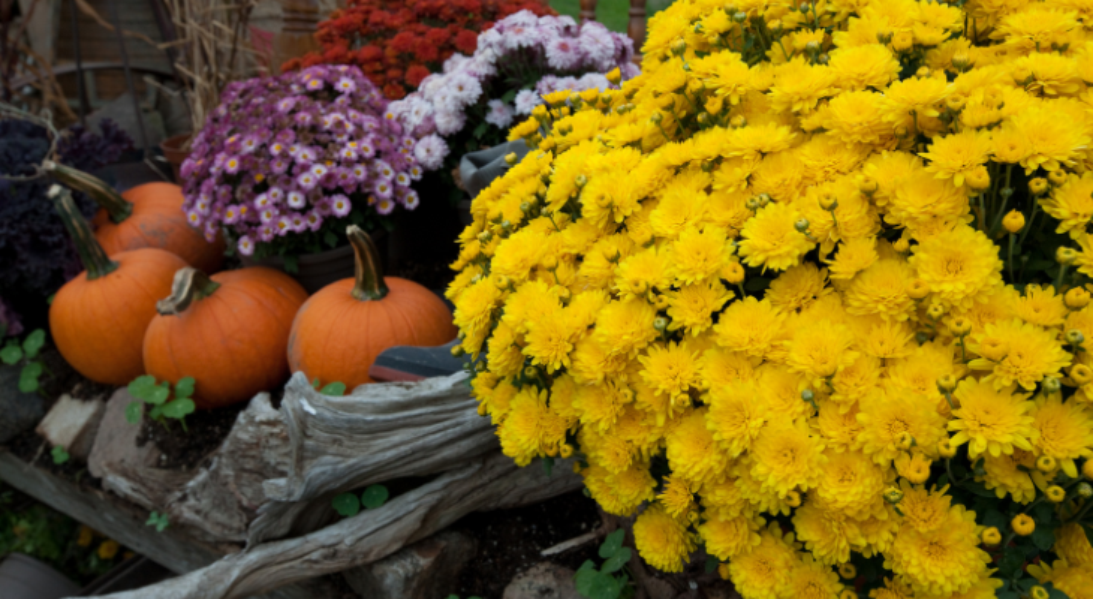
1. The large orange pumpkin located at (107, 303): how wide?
Approximately 16.9 centimeters.
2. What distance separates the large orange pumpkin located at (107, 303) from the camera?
Approximately 111.3 centimeters.
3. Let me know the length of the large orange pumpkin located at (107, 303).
Approximately 28.0 centimeters.
